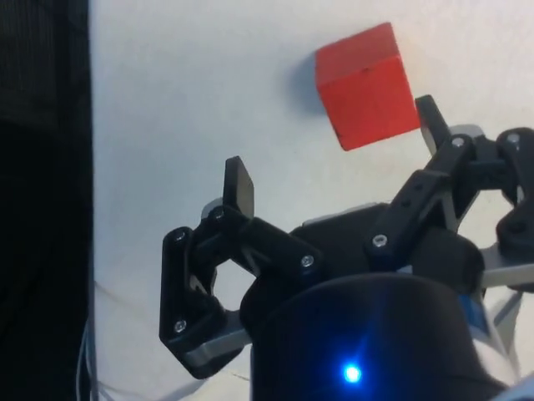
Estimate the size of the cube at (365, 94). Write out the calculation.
Physical size ≈ 6.7 cm
Endpoints: (347, 38), (380, 140)
Size in the image = √((380 − 347)² + (140 − 38)²) = 107 px
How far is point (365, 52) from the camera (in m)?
0.294
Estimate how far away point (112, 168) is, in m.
0.398
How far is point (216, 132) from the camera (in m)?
0.371
